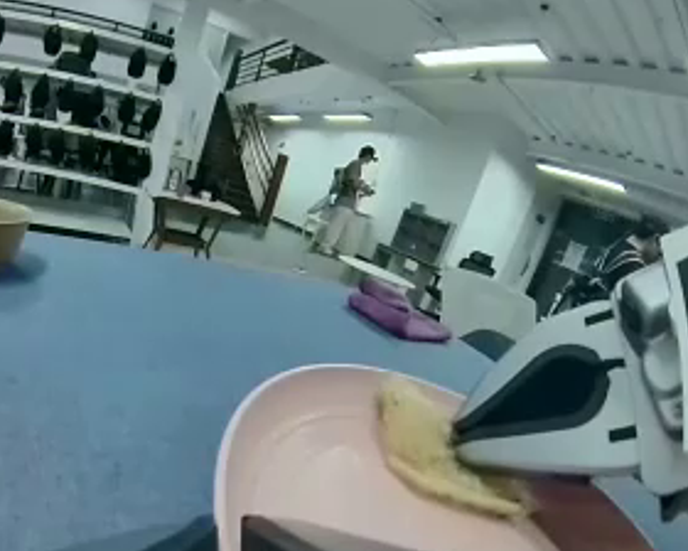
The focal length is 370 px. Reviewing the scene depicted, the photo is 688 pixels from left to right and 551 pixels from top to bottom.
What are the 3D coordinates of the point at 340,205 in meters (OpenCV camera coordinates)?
(-0.029, -0.832, 4.529)

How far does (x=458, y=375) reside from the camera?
1.441 feet

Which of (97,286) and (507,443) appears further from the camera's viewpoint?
(97,286)

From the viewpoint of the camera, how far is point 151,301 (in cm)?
28.6

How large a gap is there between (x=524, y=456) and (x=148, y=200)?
3.316m

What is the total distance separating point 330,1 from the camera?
9.974ft

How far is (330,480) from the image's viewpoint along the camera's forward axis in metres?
0.153

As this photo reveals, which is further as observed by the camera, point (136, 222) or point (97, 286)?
point (136, 222)

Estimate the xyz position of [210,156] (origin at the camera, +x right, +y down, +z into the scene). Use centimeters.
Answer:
(-172.5, -167.4, 476.8)

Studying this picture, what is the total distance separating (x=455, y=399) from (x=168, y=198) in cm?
264.6

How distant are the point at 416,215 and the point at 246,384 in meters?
4.622

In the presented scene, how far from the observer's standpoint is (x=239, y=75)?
16.771ft

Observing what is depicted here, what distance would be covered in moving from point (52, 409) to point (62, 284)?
167mm

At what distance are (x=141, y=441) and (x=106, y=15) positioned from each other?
173.94 inches

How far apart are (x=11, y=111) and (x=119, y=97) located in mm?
894

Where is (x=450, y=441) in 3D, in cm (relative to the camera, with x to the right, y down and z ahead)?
(6.6, 9.2, 20.8)

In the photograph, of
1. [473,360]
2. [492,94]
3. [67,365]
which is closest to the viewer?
[67,365]

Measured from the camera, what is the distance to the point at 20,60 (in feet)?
6.559

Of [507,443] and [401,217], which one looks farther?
[401,217]

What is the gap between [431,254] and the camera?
455.8 cm

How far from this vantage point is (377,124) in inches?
196.93

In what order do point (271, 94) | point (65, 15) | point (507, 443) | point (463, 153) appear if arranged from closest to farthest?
point (507, 443)
point (65, 15)
point (463, 153)
point (271, 94)

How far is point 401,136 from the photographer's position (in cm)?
485.0
